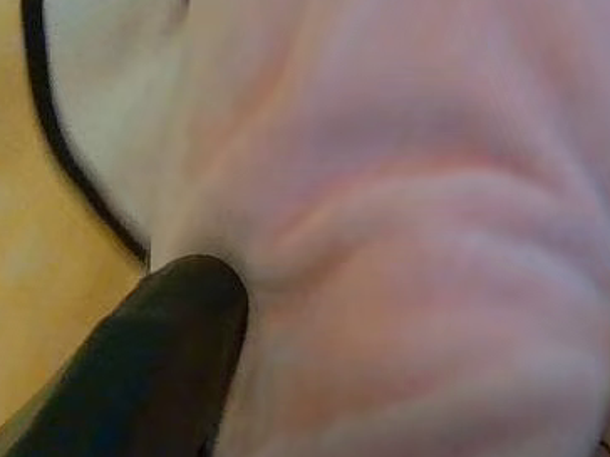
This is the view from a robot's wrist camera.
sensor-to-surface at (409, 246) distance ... 3.3 inches
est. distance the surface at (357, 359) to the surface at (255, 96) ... 1.6 inches
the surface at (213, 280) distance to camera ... 3.5 inches
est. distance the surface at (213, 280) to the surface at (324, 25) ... 1.5 inches
